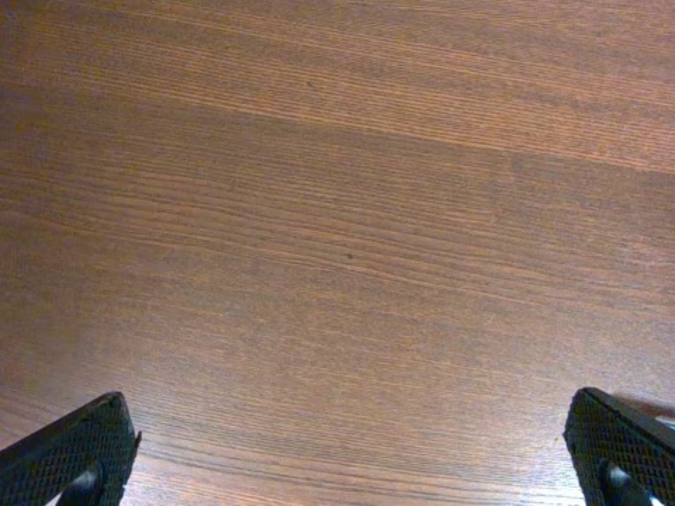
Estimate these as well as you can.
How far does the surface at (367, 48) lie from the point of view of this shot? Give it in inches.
Approximately 12.9 in.

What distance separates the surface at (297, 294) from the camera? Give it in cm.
The camera is 33.6 cm from the surface at (297, 294).

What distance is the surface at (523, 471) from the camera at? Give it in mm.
Roughly 323 mm.

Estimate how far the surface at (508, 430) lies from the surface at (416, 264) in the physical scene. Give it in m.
~0.137 m

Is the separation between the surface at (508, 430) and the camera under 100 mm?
No

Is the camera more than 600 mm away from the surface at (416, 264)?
No

